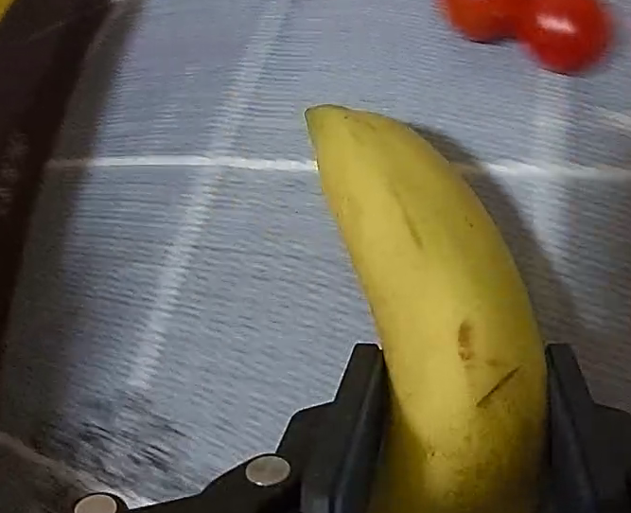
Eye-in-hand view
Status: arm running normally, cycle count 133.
> The point at (438,46) and the yellow banana located at (440,310): which one is nearer to the camera?
yellow banana located at (440,310)
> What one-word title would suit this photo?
Banana
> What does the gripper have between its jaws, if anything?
a yellow banana
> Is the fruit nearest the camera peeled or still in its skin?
It is still in its skin.
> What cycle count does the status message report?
The reported cycle count is 133.
